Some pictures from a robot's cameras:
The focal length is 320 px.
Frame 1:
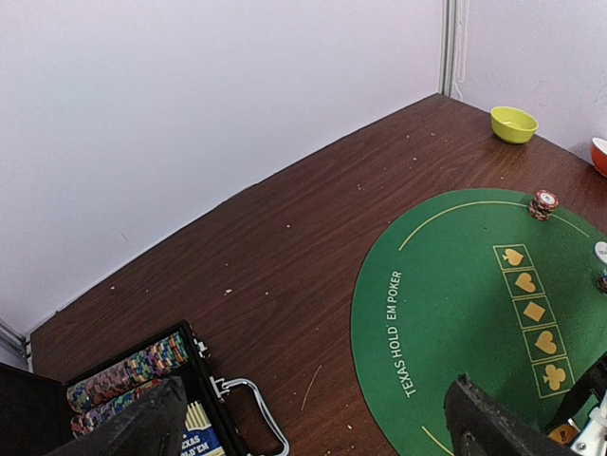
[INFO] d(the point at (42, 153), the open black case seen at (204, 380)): 0.37 m.
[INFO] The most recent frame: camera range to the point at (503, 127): 0.56 m.
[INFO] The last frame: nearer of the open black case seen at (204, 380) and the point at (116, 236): The open black case seen at (204, 380).
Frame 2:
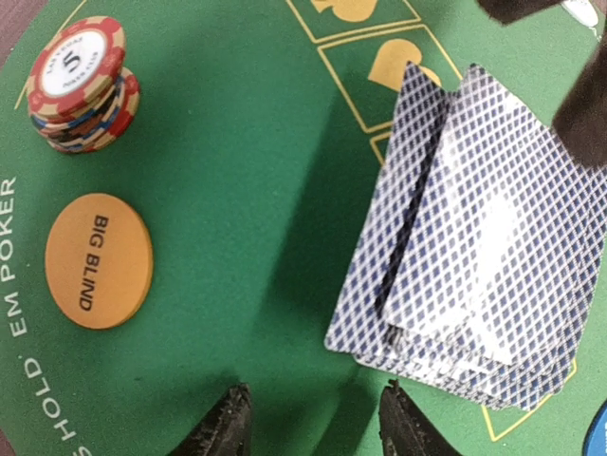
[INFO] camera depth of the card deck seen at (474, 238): 0.08 m.
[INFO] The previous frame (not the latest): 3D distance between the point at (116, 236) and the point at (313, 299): 0.34 m.
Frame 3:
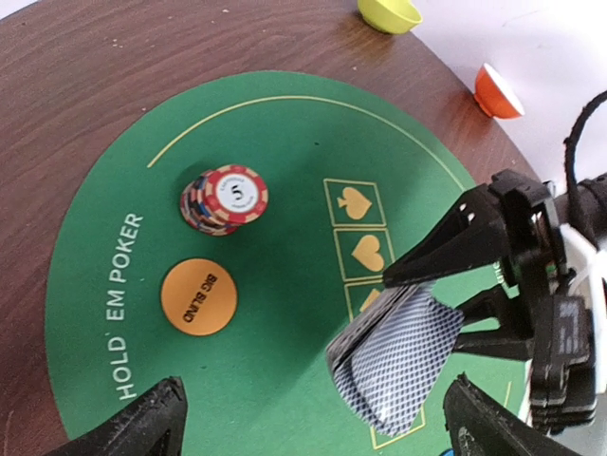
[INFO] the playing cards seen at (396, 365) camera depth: 0.15 m.
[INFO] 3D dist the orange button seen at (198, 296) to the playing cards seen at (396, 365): 0.12 m.
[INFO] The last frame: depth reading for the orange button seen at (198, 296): 0.19 m.
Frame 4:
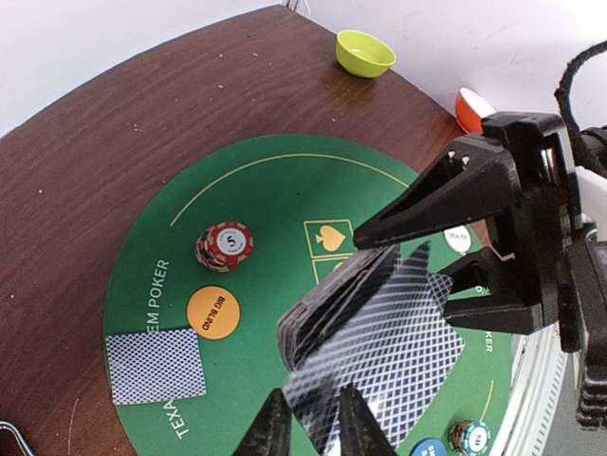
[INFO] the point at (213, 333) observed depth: 0.27 m.
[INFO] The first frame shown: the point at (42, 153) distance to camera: 0.32 m.
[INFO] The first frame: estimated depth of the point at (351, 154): 0.61 m.
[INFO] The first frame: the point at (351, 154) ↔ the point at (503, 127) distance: 0.33 m.
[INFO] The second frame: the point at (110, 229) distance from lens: 0.10 m.
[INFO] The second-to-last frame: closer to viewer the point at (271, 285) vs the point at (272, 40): The point at (271, 285).
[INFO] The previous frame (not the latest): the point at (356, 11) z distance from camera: 0.42 m.
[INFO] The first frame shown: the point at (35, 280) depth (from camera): 0.39 m.
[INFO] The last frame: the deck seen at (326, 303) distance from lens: 0.11 m.
